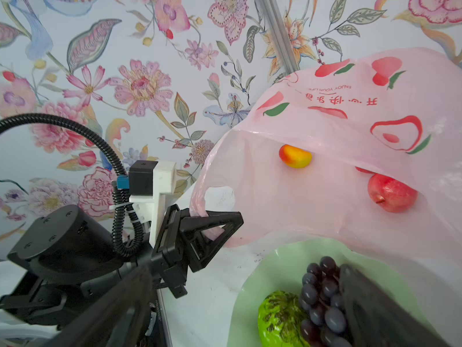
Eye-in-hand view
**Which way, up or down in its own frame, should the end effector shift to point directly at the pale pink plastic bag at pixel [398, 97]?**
up

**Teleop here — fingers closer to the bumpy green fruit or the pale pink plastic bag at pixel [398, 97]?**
bumpy green fruit

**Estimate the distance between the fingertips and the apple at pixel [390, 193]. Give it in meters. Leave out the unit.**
0.275

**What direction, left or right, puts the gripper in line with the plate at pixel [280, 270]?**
right

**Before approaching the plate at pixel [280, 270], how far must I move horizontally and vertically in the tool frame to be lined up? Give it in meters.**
right: 0.058, down: 0.172

